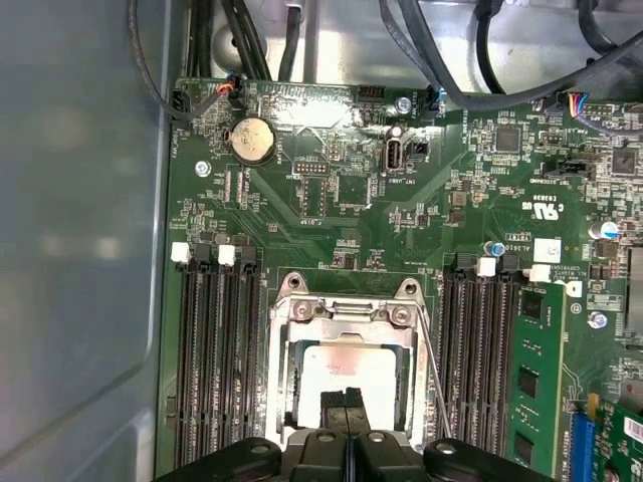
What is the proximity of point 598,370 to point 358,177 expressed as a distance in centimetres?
15.1

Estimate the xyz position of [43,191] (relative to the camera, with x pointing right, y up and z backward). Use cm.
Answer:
(-7.6, 1.5, -10.8)

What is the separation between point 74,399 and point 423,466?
4.30 inches

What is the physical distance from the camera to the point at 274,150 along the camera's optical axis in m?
0.190

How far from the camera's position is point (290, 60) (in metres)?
0.205

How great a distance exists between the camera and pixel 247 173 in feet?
0.628

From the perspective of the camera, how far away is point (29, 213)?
0.104 meters

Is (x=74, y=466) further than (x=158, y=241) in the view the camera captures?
No

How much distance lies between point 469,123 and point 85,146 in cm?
16.4

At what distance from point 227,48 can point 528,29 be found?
0.517 ft

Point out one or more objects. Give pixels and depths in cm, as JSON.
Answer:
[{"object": "green memory stick", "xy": [532, 373], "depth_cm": 17.3}, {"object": "green motherboard", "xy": [332, 211], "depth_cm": 19.2}, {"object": "cpu cover", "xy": [347, 314], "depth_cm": 18.6}]

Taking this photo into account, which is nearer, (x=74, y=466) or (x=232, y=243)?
(x=74, y=466)

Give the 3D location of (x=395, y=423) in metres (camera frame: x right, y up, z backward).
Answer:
(0.036, -0.084, -0.186)

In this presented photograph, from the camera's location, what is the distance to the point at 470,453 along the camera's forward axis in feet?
0.336

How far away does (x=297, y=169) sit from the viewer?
7.54 inches

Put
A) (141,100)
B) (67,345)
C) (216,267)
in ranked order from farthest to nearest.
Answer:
(216,267)
(141,100)
(67,345)

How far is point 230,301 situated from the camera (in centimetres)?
18.8

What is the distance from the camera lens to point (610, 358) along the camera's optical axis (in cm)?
19.3
